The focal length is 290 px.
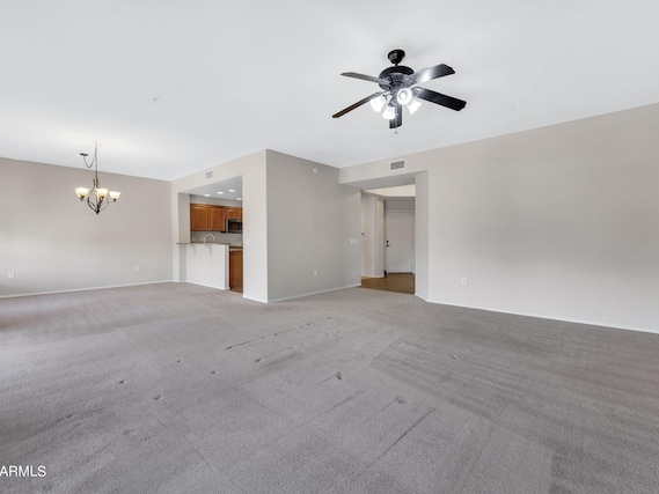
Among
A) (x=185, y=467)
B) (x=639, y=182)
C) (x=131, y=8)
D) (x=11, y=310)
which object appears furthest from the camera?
(x=11, y=310)

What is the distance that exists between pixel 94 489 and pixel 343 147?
4.88 m

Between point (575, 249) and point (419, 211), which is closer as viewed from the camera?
point (575, 249)

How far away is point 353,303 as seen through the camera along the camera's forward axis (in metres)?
5.10

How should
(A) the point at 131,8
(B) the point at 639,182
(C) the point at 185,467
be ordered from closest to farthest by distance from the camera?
(C) the point at 185,467
(A) the point at 131,8
(B) the point at 639,182

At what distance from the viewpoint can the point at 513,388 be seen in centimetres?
223

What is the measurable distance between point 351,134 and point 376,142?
61 centimetres

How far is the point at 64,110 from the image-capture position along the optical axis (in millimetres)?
3634

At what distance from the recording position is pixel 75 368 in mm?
2611

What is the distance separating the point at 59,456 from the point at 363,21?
3.29m

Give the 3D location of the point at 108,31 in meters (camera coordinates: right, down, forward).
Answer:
(-1.72, -1.67, 2.27)

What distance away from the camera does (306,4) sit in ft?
6.53

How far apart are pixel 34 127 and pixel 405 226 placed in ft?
29.1

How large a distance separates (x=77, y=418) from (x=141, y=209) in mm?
6688

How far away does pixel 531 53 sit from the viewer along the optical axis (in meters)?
2.50

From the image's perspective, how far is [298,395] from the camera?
2148 millimetres

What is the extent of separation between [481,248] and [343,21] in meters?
3.85

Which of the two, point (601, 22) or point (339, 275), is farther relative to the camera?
point (339, 275)

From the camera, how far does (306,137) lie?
456 centimetres

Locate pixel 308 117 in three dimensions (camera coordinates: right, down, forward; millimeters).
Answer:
(-273, -1707, 3813)

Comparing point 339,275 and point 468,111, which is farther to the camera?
point 339,275

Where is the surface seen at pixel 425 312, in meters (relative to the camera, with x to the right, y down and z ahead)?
(1.49, 1.02, 4.46)

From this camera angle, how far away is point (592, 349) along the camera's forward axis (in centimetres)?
296
